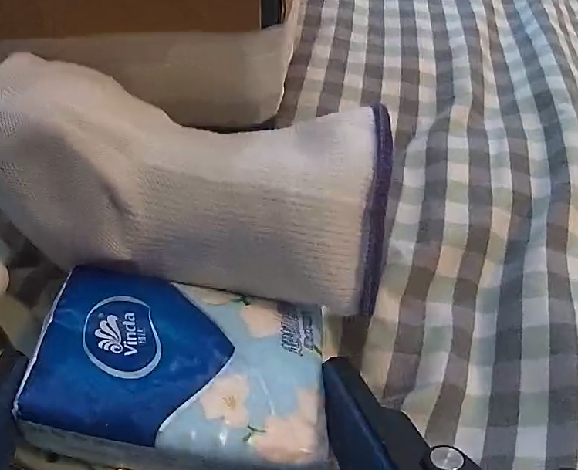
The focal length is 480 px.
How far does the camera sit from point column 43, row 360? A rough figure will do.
The depth is 4 inches.
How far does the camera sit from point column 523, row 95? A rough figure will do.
The depth is 8 inches.
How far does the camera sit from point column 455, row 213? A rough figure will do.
The depth is 7 inches.
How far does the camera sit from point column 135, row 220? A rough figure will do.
The depth is 5 inches.
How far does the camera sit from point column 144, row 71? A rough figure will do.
The depth is 6 inches.
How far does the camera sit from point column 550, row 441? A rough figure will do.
The depth is 4 inches.
